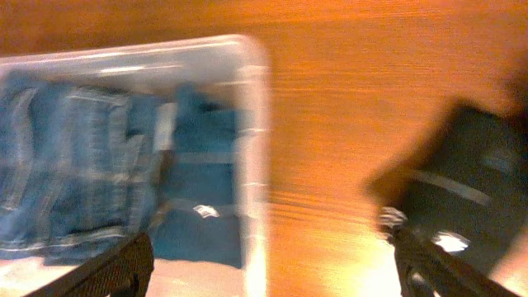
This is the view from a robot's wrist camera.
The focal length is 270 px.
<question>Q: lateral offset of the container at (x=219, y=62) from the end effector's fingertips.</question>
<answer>Left 1.9 inches</answer>
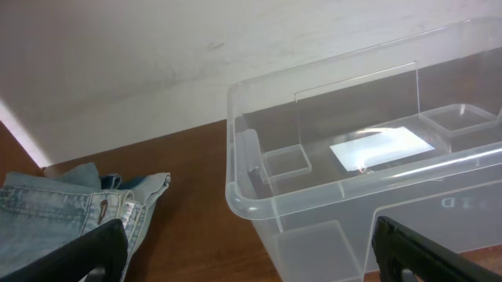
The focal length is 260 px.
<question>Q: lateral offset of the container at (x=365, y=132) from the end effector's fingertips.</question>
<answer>Right 7.5 inches</answer>
